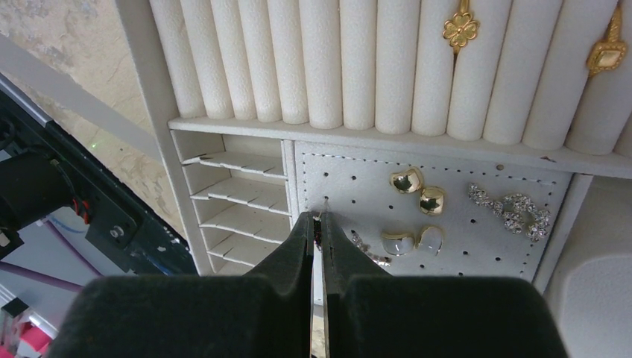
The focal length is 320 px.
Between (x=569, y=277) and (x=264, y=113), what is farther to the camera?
(x=264, y=113)

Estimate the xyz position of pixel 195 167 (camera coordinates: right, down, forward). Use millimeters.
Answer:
(-67, -9, 172)

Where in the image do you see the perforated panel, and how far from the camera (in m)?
[350,183], 0.137 m

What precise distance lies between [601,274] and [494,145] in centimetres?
5.6

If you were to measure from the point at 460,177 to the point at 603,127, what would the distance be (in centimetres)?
4.5

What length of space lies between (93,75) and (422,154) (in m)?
0.28

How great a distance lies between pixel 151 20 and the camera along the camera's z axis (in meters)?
0.13

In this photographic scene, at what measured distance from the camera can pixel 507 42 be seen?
101 millimetres

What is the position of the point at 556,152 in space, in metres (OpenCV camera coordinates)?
(0.078, -0.011, 0.107)

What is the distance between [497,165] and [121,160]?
321 mm

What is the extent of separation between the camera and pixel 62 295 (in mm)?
511

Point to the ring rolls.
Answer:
(320, 67)

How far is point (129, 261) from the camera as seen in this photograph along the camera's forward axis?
1.267 ft

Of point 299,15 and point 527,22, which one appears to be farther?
point 299,15

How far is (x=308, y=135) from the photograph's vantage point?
0.13 m

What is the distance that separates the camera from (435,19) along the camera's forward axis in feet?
0.34

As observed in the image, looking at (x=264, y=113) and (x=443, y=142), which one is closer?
(x=443, y=142)

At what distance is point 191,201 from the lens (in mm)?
175

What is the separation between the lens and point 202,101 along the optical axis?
0.15m
